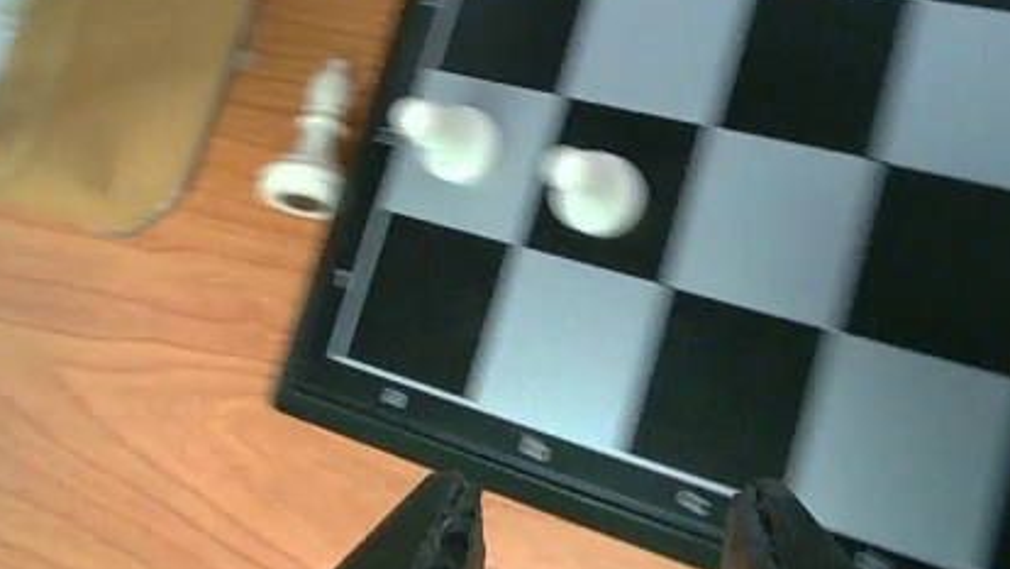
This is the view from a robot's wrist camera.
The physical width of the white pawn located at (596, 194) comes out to two centimetres.
